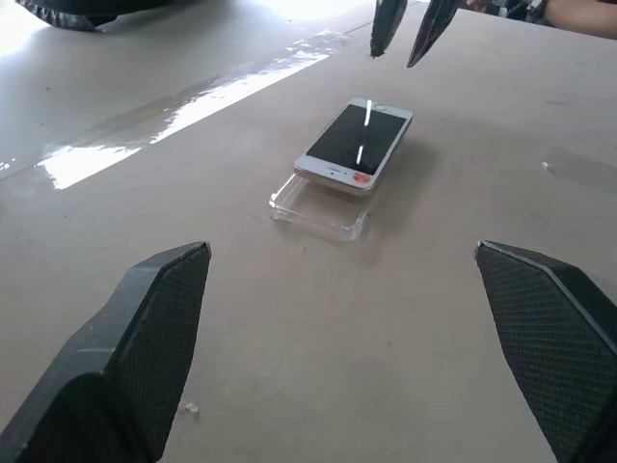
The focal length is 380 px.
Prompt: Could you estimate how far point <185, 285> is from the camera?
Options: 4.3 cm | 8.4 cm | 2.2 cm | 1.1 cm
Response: 8.4 cm

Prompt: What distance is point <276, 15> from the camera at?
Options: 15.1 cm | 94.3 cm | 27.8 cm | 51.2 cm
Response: 51.2 cm

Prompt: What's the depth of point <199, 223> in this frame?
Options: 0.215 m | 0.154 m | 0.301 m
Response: 0.215 m

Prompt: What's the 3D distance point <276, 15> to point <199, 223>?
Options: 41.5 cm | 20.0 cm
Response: 41.5 cm

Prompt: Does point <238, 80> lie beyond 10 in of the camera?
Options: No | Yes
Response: Yes

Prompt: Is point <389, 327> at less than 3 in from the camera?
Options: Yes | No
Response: No

